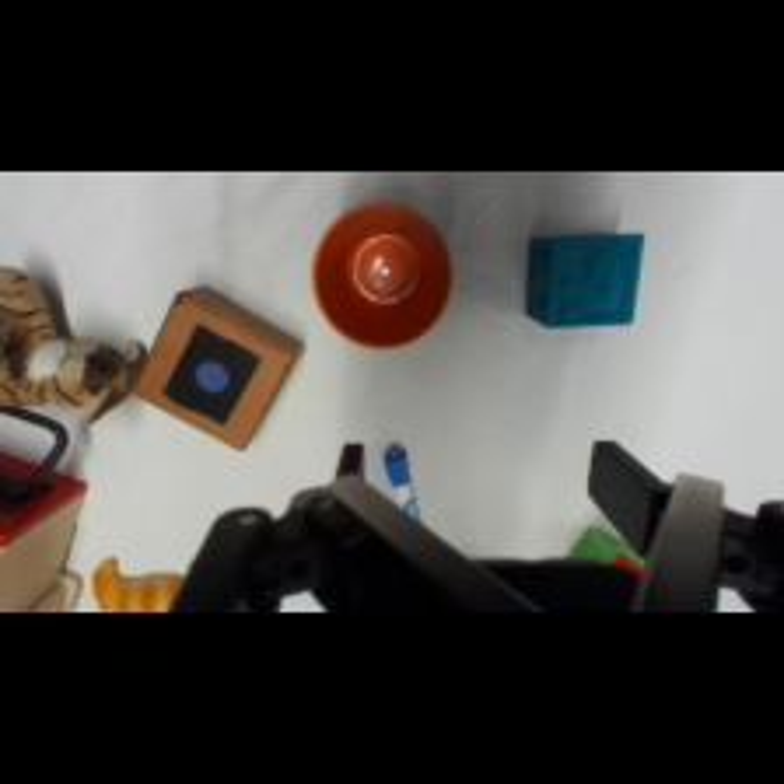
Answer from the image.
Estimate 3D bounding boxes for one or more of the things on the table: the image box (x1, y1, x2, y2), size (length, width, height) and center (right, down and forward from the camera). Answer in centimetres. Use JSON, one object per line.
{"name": "teal cube block", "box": [525, 234, 644, 329], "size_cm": [5.8, 5.4, 5.3], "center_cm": [12.4, -7.6, 28.9]}
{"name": "brown wooden box", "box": [136, 287, 304, 452], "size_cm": [9.2, 8.9, 3.8], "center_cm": [-12.4, -2.0, 31.7]}
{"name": "orange bowl", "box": [312, 203, 452, 350], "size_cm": [8.0, 7.9, 7.3], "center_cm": [-0.5, -7.6, 28.0]}

